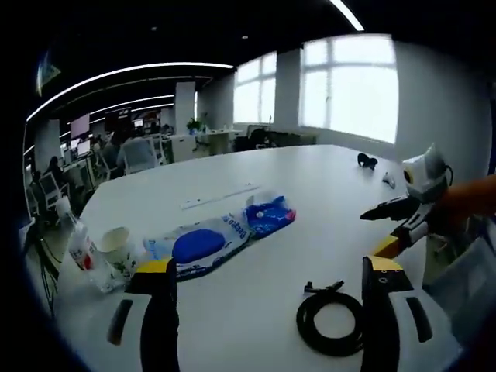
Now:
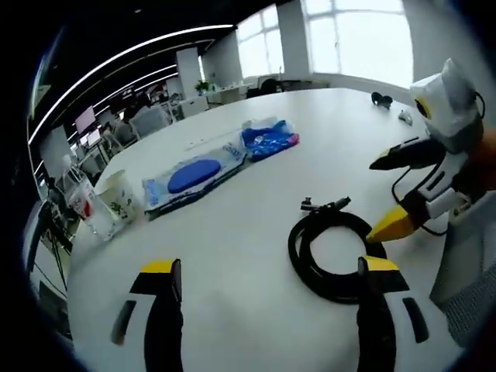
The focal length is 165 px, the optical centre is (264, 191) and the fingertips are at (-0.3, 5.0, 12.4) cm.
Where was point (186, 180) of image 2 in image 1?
[191, 251]
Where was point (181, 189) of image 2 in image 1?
[187, 260]
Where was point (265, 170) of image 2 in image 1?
[267, 249]
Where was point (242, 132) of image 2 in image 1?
[246, 209]
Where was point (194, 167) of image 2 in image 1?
[198, 237]
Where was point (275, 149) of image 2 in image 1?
[275, 227]
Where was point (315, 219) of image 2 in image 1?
[316, 298]
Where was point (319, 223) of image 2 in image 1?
[319, 301]
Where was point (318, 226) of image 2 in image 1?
[318, 303]
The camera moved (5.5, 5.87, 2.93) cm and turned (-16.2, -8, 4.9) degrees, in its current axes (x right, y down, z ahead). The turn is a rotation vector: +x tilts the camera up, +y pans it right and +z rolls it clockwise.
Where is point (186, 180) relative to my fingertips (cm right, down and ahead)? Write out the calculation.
Same point in image 1: (191, 251)
Lens distortion: large, but it has little effect on this depth
Corrected for the turn = (191, 251) rotated by (16.2, 8, -4.9) degrees = (224, 205)
Parallax in x = 224 - 186 = 38 px
Pixels from centre = 224 - 264 = -40 px
Depth = (focal length × move right - pixels from centre × move ahead) / parallax = (165 × 5.5 - (-40) × 2.93) / 38 = (907.5 - (-117.2)) / 38 = 1024.7 / 38 = 27.0 cm
Right of the camera ≈ -13.9 cm
Down from the camera ≈ -1.9 cm
Offset = (right, down, depth) - fingertips = (-13.9, -1.9, 27.0) - (-0.3, 5.0, 12.4) = (-13.6, -6.9, 14.6) cm
Is that point where the fingertips would close? no
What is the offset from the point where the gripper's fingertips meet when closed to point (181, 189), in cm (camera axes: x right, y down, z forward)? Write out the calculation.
Same point in image 1: (187, 260)
Lens distortion: large, but it has little effect on this depth
Corrected for the turn = (187, 260) rotated by (16.2, 8, -4.9) degrees = (222, 212)
Parallax in x = 222 - 181 = 41 px
Pixels from centre = 222 - 264 = -42 px
Depth = (focal length × move right - pixels from centre × move ahead) / parallax = (165 × 5.5 - (-42) × 2.93) / 41 = (907.5 - (-123.06)) / 41 = 1030.56 / 41 = 25.1 cm
Right of the camera ≈ -13.8 cm
Down from the camera ≈ -0.3 cm
Offset = (right, down, depth) - fingertips = (-13.8, -0.3, 25.1) - (-0.3, 5.0, 12.4) = (-13.5, -5.3, 12.7) cm
Is that point where the fingertips would close? no
